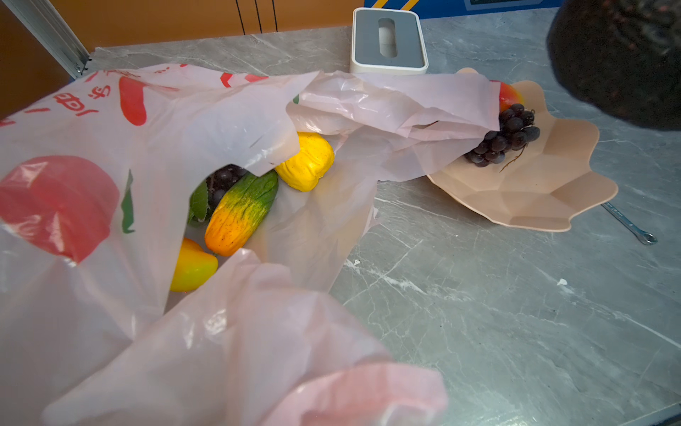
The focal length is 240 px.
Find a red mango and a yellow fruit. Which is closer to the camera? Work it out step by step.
Red mango: at (510, 95), depth ≈ 33.5 cm
Yellow fruit: at (305, 163), depth ≈ 27.9 cm
Comparison: 27.9 < 33.5
Closer: yellow fruit
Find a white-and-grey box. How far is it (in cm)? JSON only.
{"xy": [389, 39], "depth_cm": 41.5}
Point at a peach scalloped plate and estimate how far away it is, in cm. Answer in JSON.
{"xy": [534, 195], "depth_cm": 32.7}
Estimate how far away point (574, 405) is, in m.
0.23
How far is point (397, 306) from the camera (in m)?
0.27
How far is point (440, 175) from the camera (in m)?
0.33
